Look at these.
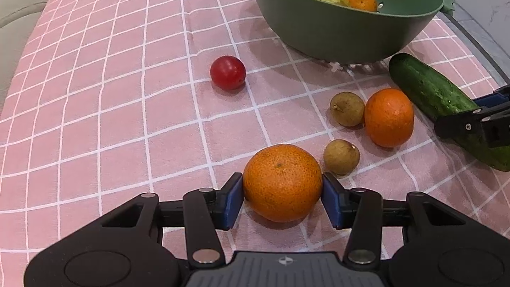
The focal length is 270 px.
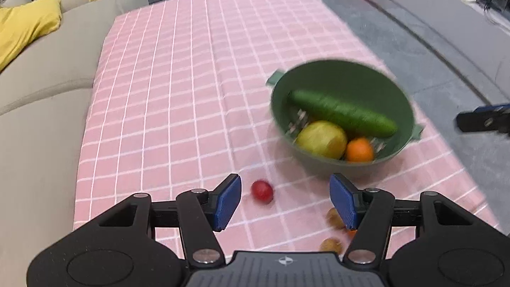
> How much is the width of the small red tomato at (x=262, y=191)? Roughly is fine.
Looks like 3 centimeters.
